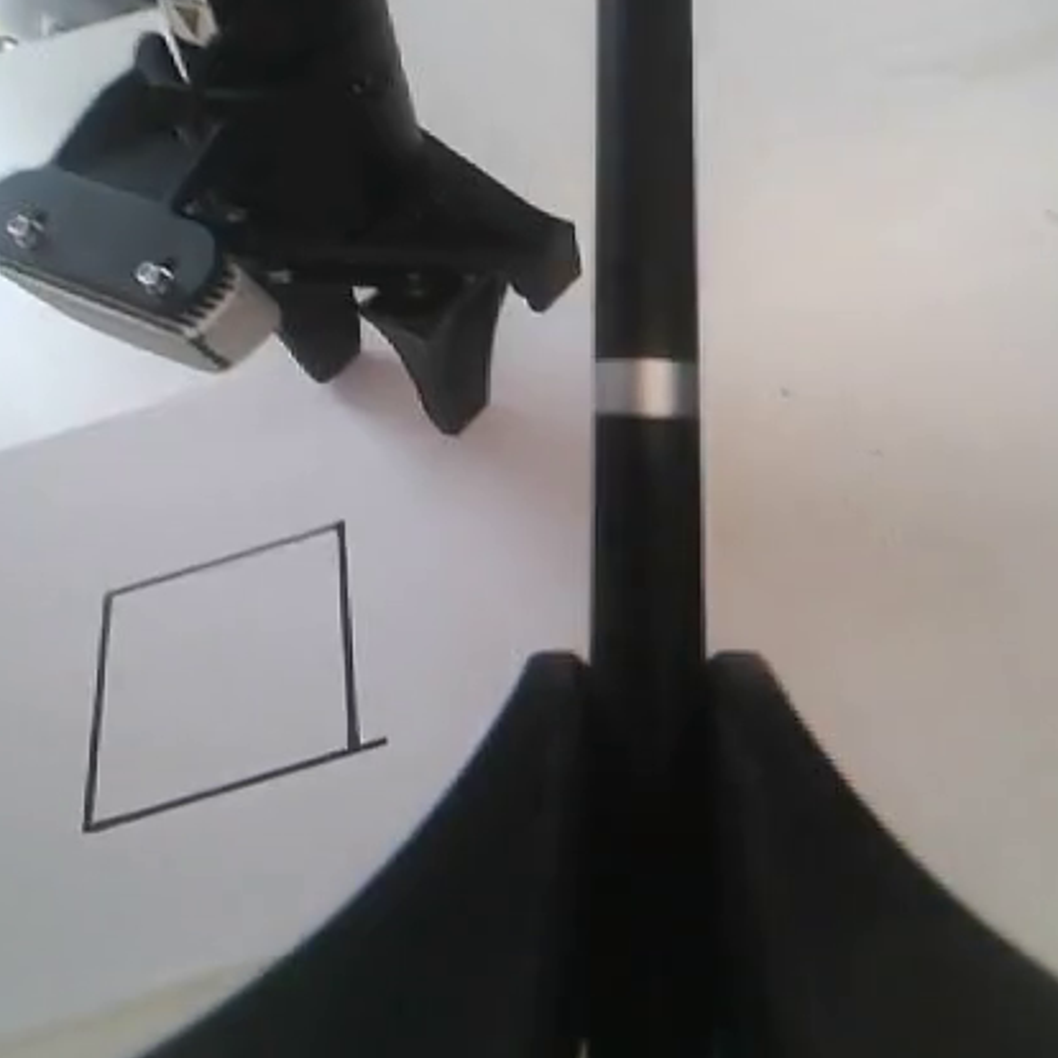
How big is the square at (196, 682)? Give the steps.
True span: about 8.5 cm
Edge pixels: (93, 713), (350, 638)
Span in the image = sqrt((350 - 93)^2 + (713 - 638)^2) = 268 px
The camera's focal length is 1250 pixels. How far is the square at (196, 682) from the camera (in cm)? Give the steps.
Depth = focal length * true span / span in the image = 1250 * 8.5 / 268 = 39.6 cm
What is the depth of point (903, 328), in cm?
40.1
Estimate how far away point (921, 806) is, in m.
0.314
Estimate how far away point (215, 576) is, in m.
0.415
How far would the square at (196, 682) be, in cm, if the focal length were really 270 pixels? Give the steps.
Depth = focal length * true span / span in the image = 270 * 8.5 / 268 = 8.6 cm
